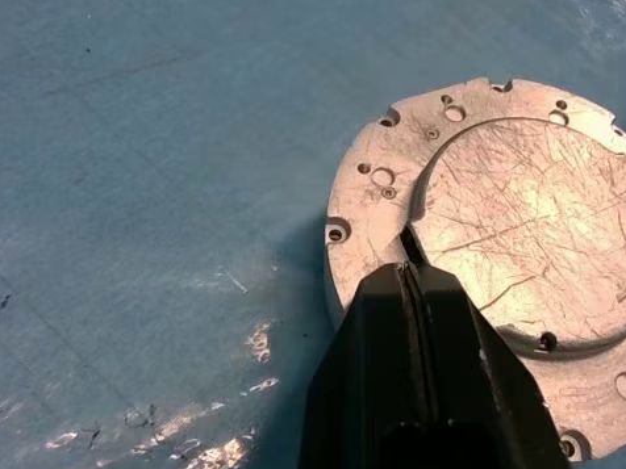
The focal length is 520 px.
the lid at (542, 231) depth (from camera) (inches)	4.3
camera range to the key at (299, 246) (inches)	No key in view
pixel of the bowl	No bowl in this image
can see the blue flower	No
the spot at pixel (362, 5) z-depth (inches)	7.7
